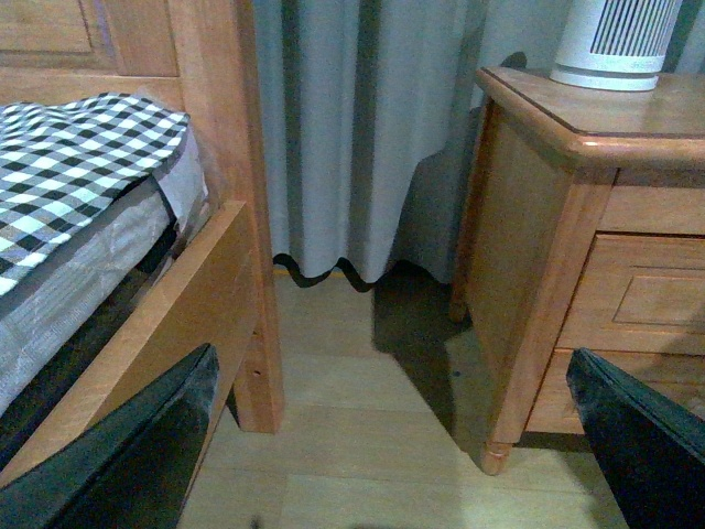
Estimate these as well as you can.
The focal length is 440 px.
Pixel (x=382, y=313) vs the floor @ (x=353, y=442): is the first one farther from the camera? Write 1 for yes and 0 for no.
1
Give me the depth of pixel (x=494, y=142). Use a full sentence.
The camera sees pixel (x=494, y=142) at a depth of 64.3 centimetres.
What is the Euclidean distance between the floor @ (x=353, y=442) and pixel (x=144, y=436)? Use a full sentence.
A straight line from the floor @ (x=353, y=442) to pixel (x=144, y=436) would be 63.8 centimetres long.
